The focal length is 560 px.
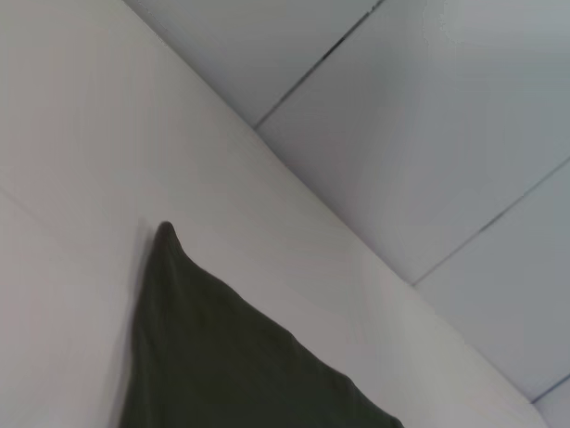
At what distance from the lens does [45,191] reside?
1.052 feet

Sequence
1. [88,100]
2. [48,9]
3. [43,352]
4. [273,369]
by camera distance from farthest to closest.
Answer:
[48,9]
[88,100]
[273,369]
[43,352]

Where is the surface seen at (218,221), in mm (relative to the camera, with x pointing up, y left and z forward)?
(-7, 59, 497)

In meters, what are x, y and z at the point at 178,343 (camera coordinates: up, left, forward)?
(-0.072, 0.059, 0.315)

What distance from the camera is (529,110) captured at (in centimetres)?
86.5

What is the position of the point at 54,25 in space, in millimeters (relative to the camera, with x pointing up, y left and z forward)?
(176, 215, 530)

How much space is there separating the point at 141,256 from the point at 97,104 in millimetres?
182

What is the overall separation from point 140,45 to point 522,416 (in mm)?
799

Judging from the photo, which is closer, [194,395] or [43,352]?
[43,352]

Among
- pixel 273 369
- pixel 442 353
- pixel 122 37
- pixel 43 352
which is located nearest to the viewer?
pixel 43 352

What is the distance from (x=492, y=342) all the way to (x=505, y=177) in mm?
306

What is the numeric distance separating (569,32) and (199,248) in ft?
2.24

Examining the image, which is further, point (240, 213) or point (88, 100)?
point (240, 213)

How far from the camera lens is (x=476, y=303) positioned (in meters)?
0.98

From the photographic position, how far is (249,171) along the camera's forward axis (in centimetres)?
70.1

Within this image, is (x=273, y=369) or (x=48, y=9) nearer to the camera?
(x=273, y=369)

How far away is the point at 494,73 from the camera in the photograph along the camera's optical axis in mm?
846

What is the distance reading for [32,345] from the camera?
0.768ft

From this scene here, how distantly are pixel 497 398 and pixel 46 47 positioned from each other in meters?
0.77

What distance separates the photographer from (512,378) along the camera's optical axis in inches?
41.02

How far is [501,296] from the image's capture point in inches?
38.60

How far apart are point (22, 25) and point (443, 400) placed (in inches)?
22.29

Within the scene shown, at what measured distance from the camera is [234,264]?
18.02 inches
